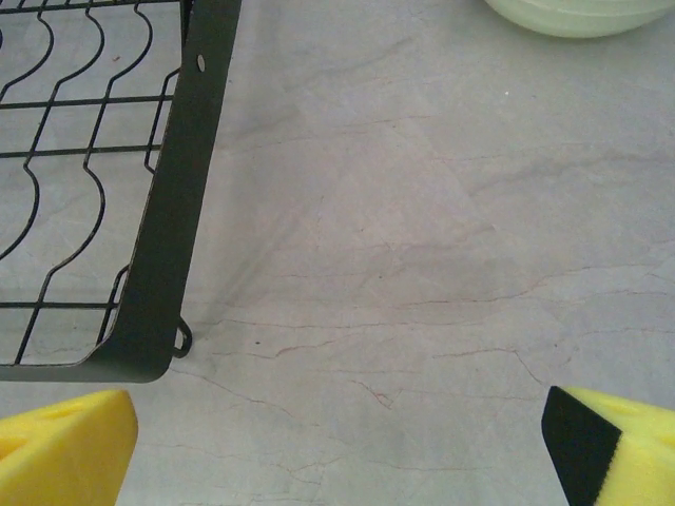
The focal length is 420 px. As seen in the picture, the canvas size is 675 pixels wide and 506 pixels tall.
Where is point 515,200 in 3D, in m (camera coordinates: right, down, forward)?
(0.099, -0.029, 0.224)

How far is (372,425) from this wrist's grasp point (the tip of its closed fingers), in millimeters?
102

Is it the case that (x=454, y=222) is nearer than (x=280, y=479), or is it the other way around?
(x=280, y=479)

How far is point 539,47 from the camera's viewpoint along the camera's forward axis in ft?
0.88

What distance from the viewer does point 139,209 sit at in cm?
24.2

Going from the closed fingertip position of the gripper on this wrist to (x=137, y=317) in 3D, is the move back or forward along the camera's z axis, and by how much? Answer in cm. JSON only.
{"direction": "forward", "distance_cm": 6.5}

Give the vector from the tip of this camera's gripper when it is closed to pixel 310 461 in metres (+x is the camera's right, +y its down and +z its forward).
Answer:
(-0.011, 0.056, 0.088)

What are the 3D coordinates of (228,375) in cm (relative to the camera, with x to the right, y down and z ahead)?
(-5.0, 5.8, 19.9)

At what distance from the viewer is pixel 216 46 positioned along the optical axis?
0.748ft

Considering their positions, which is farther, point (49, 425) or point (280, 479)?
point (280, 479)

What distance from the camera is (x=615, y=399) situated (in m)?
0.08

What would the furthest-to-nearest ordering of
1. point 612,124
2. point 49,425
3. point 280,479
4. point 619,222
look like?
point 612,124
point 619,222
point 280,479
point 49,425

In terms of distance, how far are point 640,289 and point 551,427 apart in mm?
149

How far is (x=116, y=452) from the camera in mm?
87

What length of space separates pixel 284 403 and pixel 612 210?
0.20 metres

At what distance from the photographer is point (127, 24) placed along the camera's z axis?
31.2 centimetres

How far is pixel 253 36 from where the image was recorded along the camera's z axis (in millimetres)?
295

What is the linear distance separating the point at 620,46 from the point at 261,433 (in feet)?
1.02

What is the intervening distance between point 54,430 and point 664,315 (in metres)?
0.24

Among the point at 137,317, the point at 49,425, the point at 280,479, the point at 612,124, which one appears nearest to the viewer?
the point at 49,425

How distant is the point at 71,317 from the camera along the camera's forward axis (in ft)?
0.71

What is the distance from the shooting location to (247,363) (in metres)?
0.20

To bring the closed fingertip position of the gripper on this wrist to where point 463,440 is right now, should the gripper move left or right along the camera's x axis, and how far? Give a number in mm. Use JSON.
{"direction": "right", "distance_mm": 55}

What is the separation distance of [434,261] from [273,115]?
138 mm

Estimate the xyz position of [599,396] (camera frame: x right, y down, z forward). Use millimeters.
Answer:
(54, 29, 83)

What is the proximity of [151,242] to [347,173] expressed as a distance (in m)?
0.12
